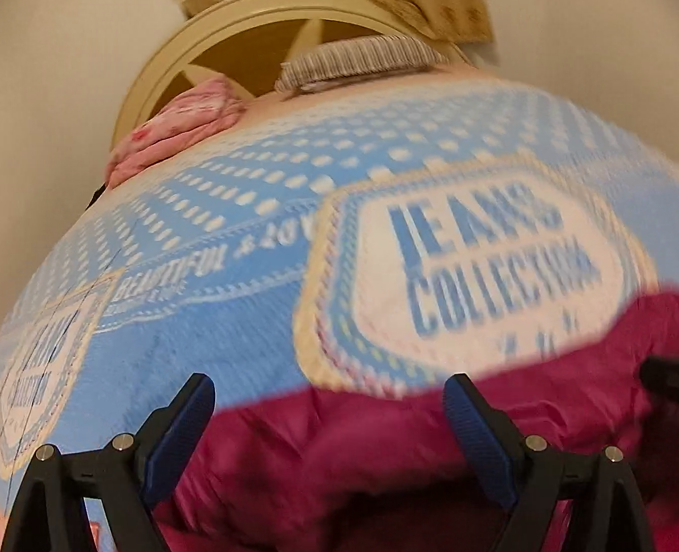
more remote of the magenta puffer jacket located at column 375, row 473 and the folded pink cover located at column 181, row 128 = The folded pink cover.
the cream headboard located at column 157, row 71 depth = 105 centimeters.
viewer distance to the blue blanket located at column 223, row 296 = 27 centimeters.
spatial distance the magenta puffer jacket located at column 375, row 473 to the striped pillow located at column 360, row 56 = 119 centimeters.
the striped pillow located at column 360, row 56 camera distance = 92 centimeters.
